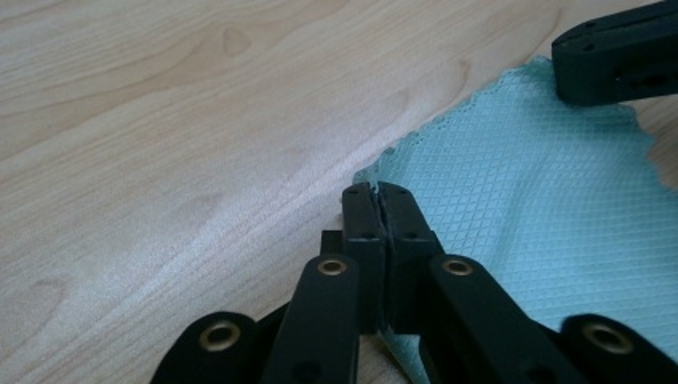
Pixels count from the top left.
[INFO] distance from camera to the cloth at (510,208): 0.11 m
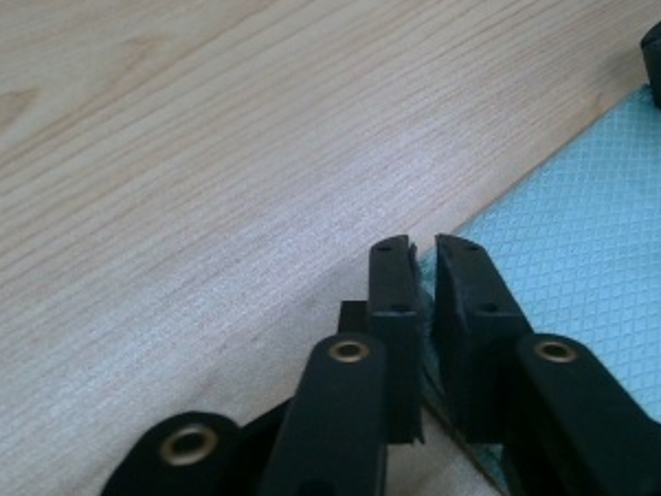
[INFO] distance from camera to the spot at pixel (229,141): 0.13 m
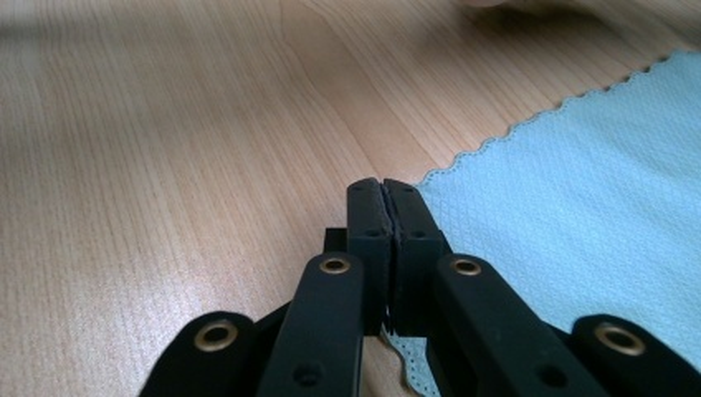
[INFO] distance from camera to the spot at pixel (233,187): 0.12 m
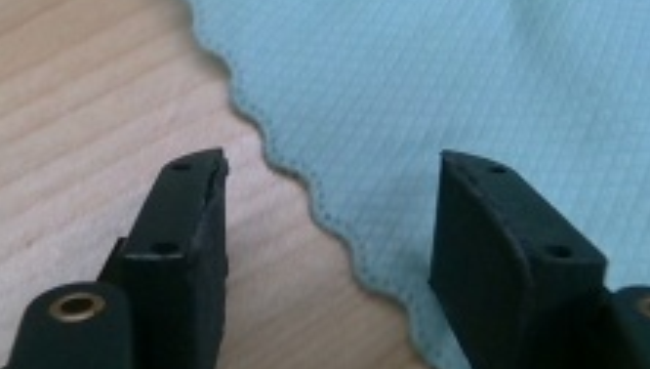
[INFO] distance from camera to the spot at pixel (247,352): 0.10 m
